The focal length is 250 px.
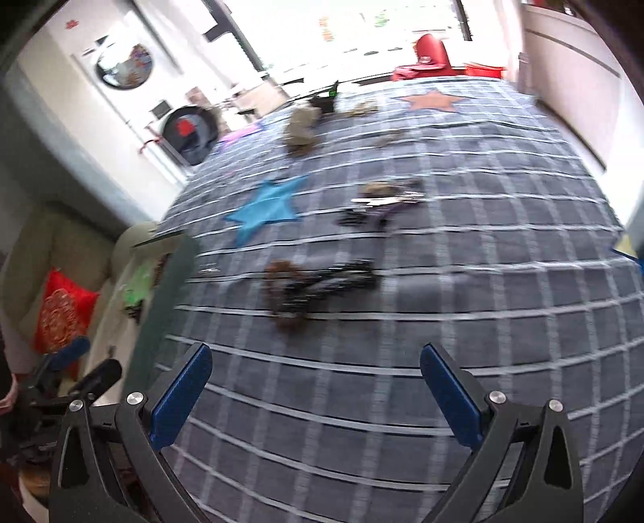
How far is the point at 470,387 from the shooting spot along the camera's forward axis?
2.70 inches

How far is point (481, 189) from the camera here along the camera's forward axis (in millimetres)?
191

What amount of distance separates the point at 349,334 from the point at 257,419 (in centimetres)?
9.9

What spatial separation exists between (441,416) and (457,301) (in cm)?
8.0

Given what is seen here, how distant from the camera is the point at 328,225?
244mm

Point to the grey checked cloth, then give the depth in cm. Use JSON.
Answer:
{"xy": [463, 290], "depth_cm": 15.7}

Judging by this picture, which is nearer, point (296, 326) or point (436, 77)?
point (296, 326)

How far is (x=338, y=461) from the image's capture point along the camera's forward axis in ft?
0.426

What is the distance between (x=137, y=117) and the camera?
1078 mm

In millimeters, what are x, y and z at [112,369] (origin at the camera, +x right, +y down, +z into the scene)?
(-149, 70, 126)

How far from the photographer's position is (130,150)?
887 mm

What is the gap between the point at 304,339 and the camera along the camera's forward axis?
0.190m

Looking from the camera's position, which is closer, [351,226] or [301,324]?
[301,324]

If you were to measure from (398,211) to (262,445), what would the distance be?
0.232 metres

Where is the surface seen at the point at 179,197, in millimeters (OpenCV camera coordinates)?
(-315, -181, 494)

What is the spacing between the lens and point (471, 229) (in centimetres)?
17.7

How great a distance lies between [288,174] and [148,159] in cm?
118.8

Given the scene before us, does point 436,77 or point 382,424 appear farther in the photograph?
point 436,77
